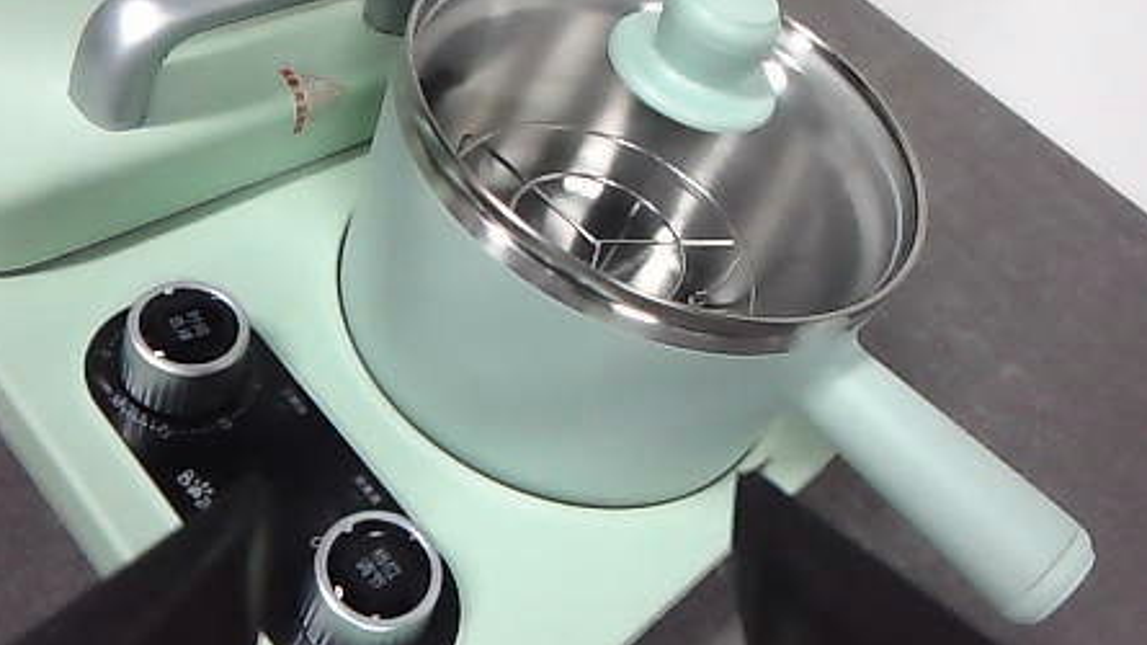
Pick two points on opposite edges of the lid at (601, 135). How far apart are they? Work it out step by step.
True size ≈ 15.3 cm
Endpoints: (398, 96), (917, 196)
Size in pixels = √((917 - 398)² + (196 - 96)²) = 529 px
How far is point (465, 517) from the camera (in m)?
0.327
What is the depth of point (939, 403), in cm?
49.8
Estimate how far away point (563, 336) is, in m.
0.290
